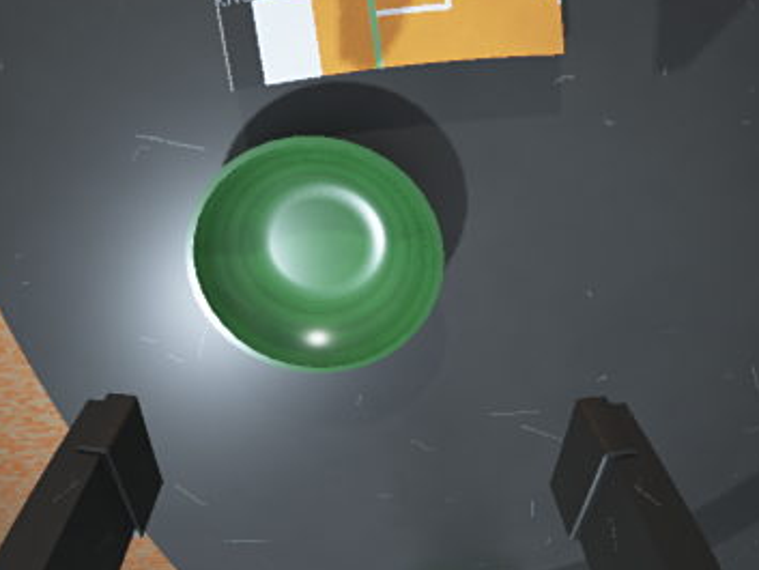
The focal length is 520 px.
For alignment with the point at (723, 442), the direction of travel is right.
Measured at the fingertips, my distance to the bowl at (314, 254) is 12.7 cm.
The forward offset of the point at (590, 297) from the gripper's fingertips along the approach axis is 12.8 cm.
Along the tool axis, the point at (723, 442) sits beyond the tool tip by 12.8 cm.
For the TCP to aim directly at the point at (745, 209), the required in-plane correction is 19.3 cm to the right and 1.8 cm up.
To line up with the point at (590, 297), the gripper must shift right.
In the eye-in-hand camera, the up/down gap between the gripper's aim and the point at (723, 442) is 14.4 cm down.
